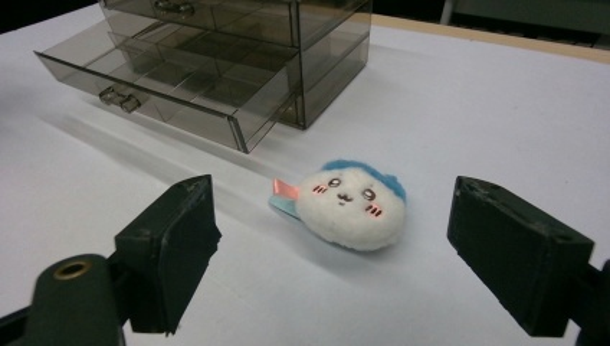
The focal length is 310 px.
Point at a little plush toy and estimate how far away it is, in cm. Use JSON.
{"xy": [348, 199], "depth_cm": 17.2}
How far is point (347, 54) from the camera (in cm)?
28.6
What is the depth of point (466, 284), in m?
0.167
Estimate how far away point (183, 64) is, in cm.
28.9
